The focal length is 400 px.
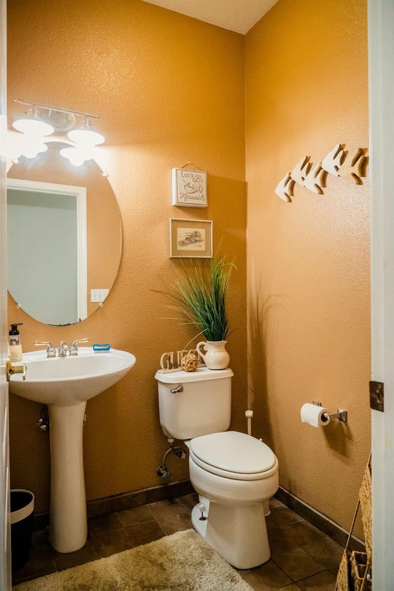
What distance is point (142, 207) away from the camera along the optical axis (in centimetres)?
230

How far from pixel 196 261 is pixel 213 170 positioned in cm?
59

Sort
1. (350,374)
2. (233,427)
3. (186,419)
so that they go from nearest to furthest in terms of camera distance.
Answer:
1. (350,374)
2. (186,419)
3. (233,427)

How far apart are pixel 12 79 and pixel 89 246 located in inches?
34.9

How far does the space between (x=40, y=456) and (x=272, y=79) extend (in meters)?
2.45

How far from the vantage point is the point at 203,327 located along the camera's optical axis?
2338 millimetres

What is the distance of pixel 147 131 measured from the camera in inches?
91.0

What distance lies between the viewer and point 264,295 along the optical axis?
8.01 feet

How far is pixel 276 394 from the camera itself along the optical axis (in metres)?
2.34

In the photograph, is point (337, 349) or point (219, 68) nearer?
point (337, 349)

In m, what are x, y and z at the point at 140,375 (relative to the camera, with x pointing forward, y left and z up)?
(2.30, 0.33, -0.46)

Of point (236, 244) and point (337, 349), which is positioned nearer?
point (337, 349)

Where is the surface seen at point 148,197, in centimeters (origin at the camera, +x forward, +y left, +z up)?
(232, 28, 57)

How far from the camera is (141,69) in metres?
2.29

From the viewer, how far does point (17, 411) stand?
199 centimetres

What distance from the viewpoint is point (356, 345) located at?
5.92ft

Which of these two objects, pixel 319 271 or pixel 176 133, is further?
pixel 176 133

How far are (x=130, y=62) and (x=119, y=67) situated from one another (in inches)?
3.0

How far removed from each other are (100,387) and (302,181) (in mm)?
1439

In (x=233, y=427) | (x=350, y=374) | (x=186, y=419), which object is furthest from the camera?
(x=233, y=427)

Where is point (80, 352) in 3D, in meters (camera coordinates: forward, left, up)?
(2.06, 0.61, -0.30)

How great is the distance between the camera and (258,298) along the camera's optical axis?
98.5 inches

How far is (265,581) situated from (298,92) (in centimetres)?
233
